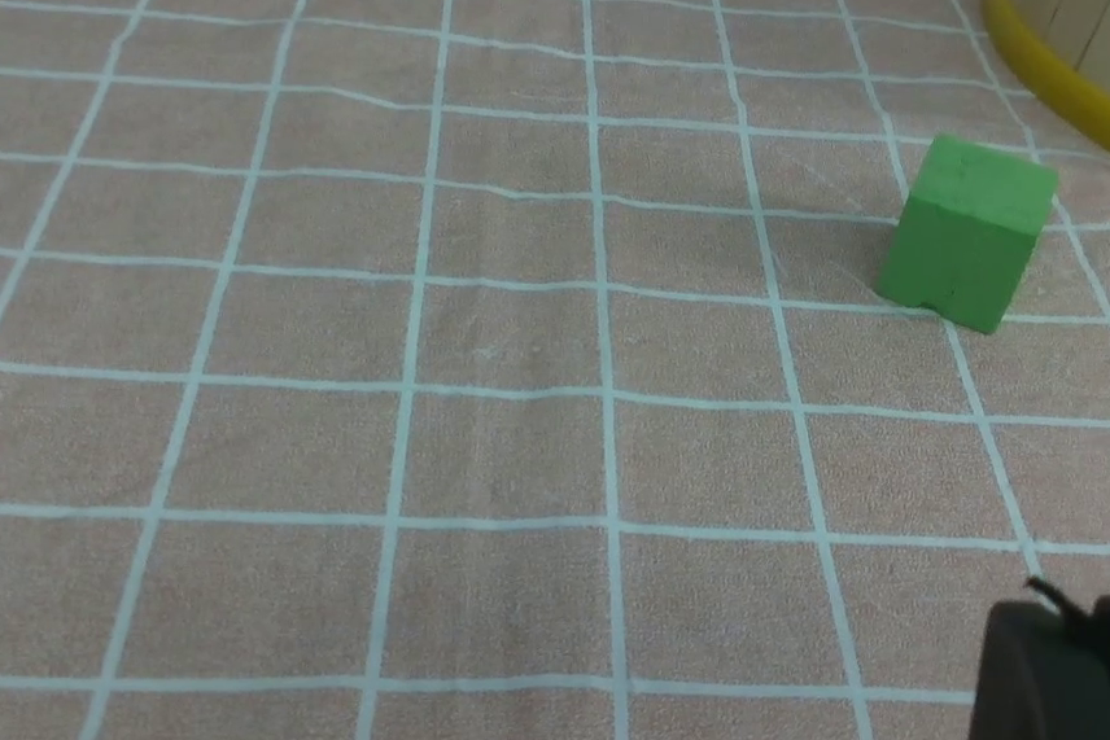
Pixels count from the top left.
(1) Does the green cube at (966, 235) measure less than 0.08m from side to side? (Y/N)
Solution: Y
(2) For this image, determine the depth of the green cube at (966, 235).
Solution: Its depth is about 30.6cm.
